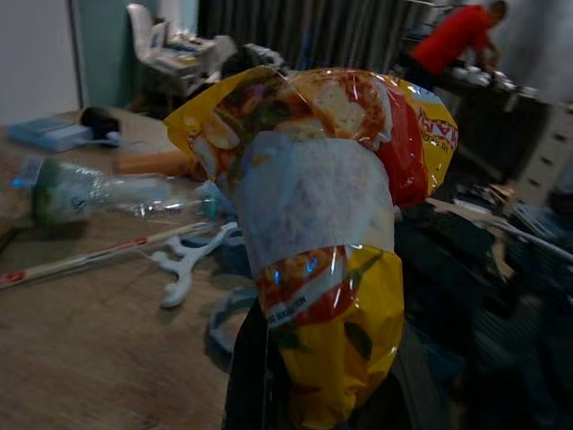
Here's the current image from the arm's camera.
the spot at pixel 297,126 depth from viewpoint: 7 centimetres
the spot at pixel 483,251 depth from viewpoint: 22 centimetres
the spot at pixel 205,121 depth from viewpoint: 8 centimetres
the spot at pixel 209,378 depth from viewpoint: 23 centimetres
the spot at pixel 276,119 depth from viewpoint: 7 centimetres
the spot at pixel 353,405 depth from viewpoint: 6 centimetres
